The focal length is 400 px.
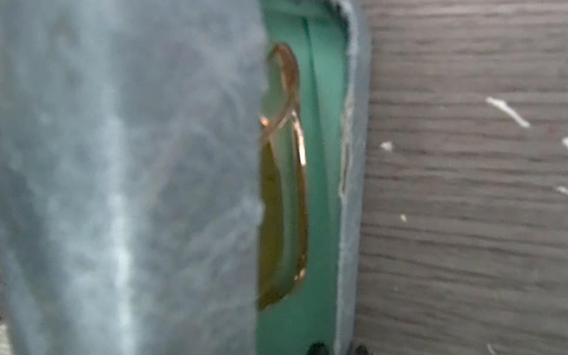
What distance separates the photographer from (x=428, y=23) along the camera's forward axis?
0.071 m

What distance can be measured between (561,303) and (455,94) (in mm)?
46

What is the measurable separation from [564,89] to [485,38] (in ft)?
0.055

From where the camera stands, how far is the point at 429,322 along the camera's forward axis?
9.1 cm

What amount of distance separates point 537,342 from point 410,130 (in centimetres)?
5.1

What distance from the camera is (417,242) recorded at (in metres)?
0.086

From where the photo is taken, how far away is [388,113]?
80 millimetres

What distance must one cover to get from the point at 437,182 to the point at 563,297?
0.110ft

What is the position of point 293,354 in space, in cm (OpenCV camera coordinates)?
(0.3, 3.9, 10.0)

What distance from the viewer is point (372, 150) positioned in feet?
0.277

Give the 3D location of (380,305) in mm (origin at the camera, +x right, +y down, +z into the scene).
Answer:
(24, 28, 96)

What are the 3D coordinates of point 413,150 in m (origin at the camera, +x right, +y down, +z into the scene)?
(0.027, -0.005, 0.080)

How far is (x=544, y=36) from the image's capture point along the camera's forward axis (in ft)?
0.207

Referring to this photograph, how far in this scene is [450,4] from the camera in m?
0.069

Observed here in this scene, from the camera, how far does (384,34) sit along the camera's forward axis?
7.6 cm

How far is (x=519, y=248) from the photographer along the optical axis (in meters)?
0.077
